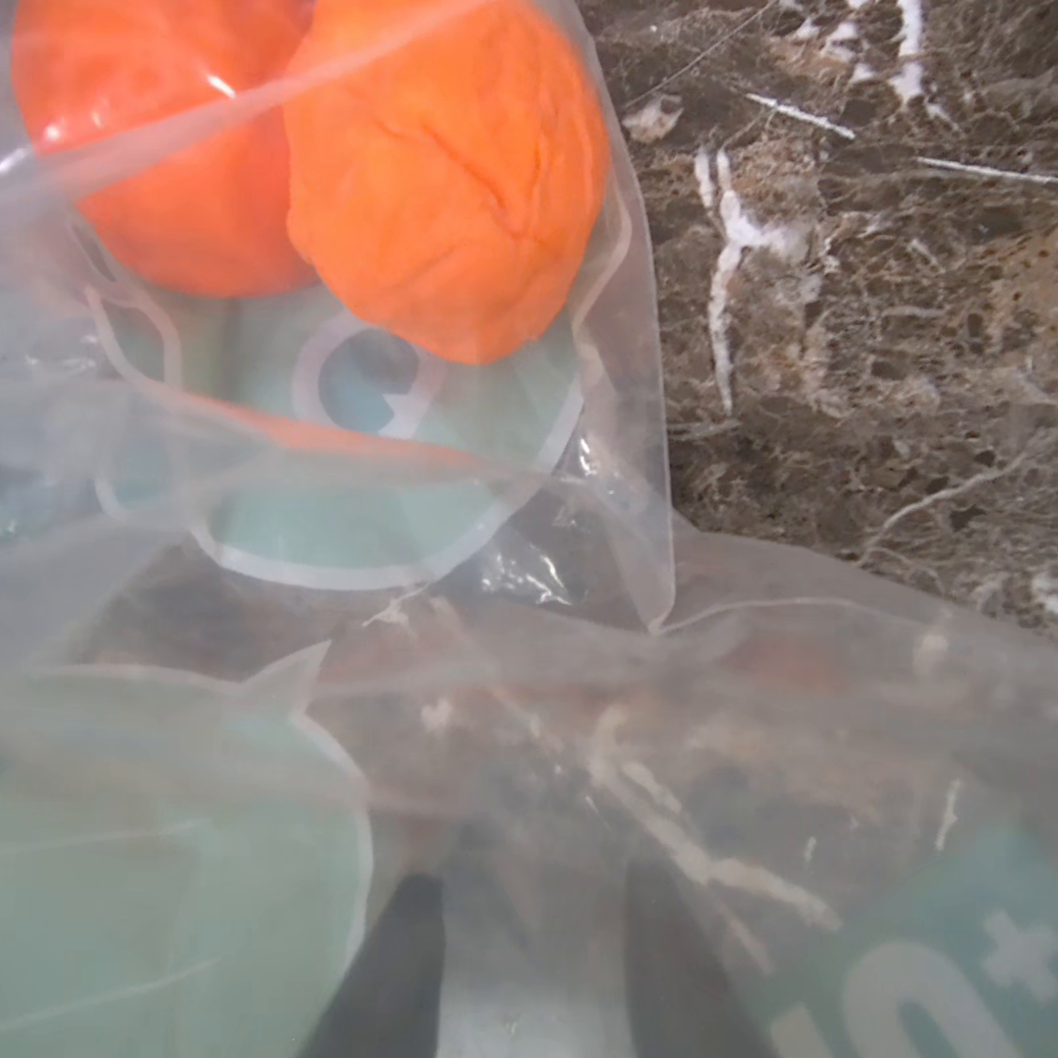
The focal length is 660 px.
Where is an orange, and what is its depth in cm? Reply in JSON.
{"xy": [447, 146], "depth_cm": 11.4}
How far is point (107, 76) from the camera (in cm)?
12.4
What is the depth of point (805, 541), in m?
0.15
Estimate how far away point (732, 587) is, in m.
0.15
